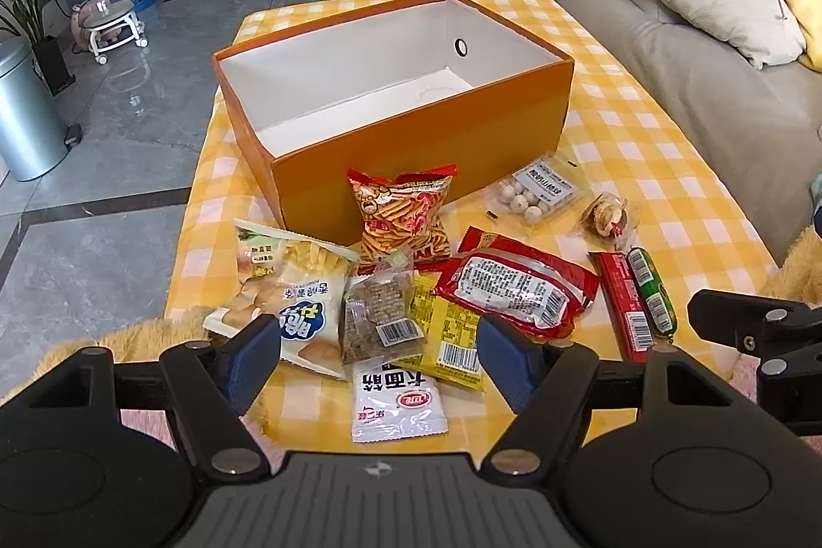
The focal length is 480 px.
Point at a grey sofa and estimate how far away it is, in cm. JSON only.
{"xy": [694, 90], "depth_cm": 63.5}
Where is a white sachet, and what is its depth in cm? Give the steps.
Pixel: (398, 399)
Endpoints: (354, 402), (439, 394)
Span in pixels = sqrt((439 - 354)^2 + (402 - 394)^2) = 85 px
Physical span ≈ 5.7 cm
Distance from the camera = focal length * physical span / span in pixels = 480 * 5.7 / 85 = 32.2 cm
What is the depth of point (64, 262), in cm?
93.2
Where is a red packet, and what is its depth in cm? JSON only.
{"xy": [516, 288], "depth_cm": 33.1}
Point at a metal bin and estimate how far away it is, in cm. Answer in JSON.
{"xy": [16, 109], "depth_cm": 103.2}
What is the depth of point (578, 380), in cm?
8.3
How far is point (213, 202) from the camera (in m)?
0.45
